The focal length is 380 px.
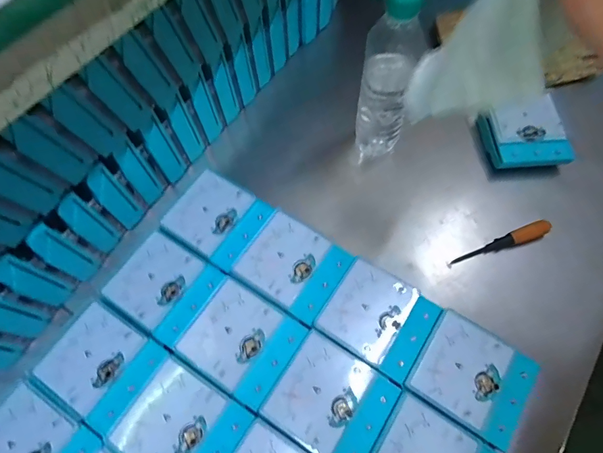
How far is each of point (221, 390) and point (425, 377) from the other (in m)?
0.212

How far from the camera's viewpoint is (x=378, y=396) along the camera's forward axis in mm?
381

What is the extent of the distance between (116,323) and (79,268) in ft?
0.315

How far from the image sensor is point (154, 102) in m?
0.441

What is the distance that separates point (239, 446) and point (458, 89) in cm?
39.3

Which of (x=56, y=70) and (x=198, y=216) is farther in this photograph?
(x=198, y=216)

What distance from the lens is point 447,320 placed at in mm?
400

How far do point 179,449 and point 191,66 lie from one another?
0.421 metres

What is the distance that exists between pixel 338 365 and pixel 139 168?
335 millimetres

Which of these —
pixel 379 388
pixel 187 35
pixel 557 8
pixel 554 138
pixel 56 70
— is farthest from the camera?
pixel 554 138

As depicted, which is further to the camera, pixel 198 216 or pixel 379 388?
pixel 198 216

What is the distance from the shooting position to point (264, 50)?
1.877 ft

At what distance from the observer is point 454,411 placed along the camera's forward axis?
0.364m

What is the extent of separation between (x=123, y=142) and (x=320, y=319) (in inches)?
11.73

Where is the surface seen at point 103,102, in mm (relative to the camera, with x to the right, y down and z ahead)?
(-196, -122, 388)

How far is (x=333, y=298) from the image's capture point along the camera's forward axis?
1.384ft

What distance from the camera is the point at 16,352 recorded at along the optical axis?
1.445 feet

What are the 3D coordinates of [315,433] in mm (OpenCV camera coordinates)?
(14, 204, 362)

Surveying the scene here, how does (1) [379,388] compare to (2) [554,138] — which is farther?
(2) [554,138]

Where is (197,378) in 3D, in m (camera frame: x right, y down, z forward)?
(-0.108, 0.160, 0.391)

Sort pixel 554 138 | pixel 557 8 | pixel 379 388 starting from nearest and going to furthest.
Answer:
pixel 557 8, pixel 379 388, pixel 554 138

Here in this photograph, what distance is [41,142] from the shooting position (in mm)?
355

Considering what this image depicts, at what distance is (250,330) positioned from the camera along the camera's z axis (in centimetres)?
40.9
